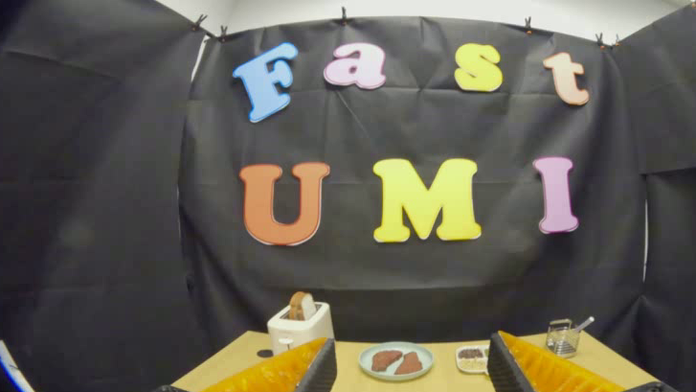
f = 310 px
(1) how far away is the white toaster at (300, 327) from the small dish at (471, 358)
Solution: roughly 434 mm
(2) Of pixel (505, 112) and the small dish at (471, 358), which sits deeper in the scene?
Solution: pixel (505, 112)
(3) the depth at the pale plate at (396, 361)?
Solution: roughly 643 mm
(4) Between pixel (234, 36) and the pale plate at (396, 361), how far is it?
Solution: roughly 1556 mm
